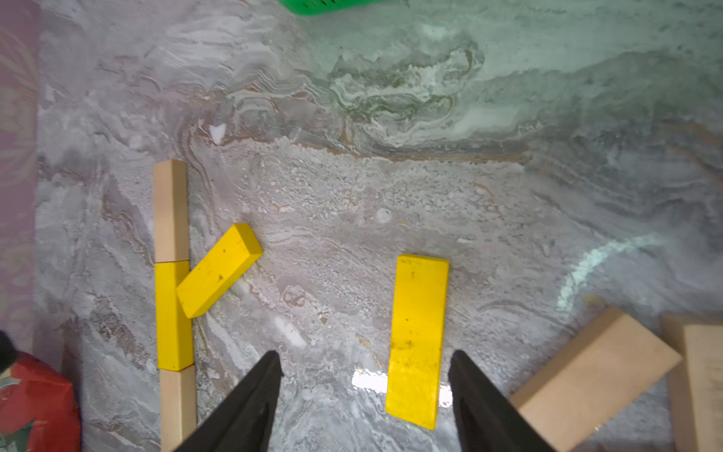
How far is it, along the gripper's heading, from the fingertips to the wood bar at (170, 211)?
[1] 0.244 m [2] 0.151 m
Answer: [2]
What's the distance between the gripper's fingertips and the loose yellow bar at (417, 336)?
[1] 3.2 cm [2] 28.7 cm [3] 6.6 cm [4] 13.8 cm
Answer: [3]
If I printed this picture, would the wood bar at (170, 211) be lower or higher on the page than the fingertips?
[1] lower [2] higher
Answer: [2]
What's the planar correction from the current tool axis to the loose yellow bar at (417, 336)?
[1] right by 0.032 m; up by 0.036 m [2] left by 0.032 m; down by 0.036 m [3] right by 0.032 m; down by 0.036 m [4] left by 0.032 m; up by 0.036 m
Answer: [3]
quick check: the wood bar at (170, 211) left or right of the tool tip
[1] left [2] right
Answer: [1]
